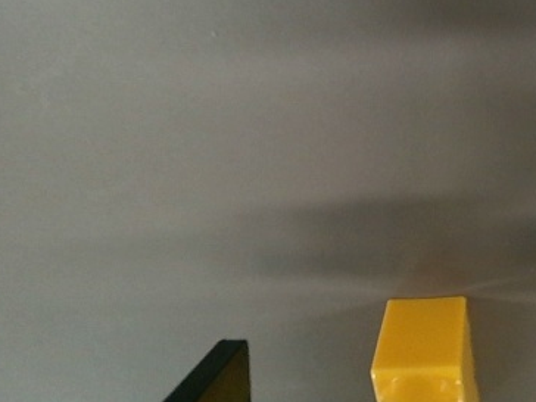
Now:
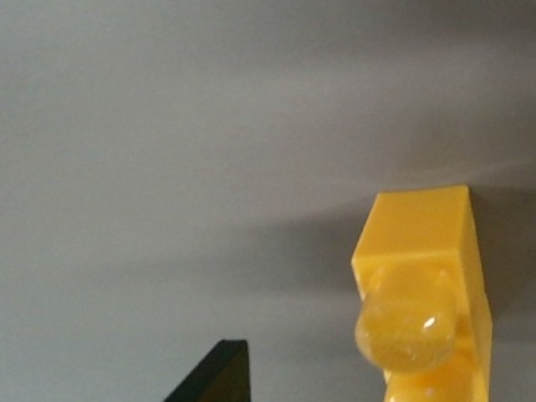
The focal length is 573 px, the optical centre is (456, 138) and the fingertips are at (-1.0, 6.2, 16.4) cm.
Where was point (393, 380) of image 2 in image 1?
out of view
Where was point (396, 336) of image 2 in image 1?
out of view
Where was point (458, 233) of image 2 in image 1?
[458, 348]
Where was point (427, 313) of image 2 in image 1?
out of view
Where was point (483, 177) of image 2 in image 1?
[478, 291]
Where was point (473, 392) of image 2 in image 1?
out of view
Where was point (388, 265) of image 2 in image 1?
[399, 378]
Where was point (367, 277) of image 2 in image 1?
[382, 387]
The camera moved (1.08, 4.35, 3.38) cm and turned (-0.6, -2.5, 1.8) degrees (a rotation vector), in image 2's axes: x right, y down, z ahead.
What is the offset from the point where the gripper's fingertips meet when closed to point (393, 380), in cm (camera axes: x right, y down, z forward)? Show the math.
Match in image 1: out of view, so can't triangulate
Depth: about 16.0 cm
Right of the camera = (x - centre x) * depth / focal length = (393 - 456) * 16.0 / 573 = -1.8 cm
Down from the camera = (y - centre y) * depth / focal length = (380 - 138) * 16.0 / 573 = 6.8 cm
Offset = (right, down, depth) - fingertips = (-1.8, 6.8, 16.0) - (-1.0, 6.2, 16.4) = (-0.8, 0.6, -0.4) cm
Between the fingers? yes
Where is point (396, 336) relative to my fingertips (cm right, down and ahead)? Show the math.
Match in image 1: out of view, so can't triangulate
Depth: about 14.8 cm
Right of the camera = (x - centre x) * depth / focal length = (396 - 456) * 14.8 / 573 = -1.5 cm
Down from the camera = (y - centre y) * depth / focal length = (336 - 138) * 14.8 / 573 = 5.1 cm
Offset = (right, down, depth) - fingertips = (-1.5, 5.1, 14.8) - (-1.0, 6.2, 16.4) = (-0.5, -1.1, -1.6) cm
Between the fingers? maybe
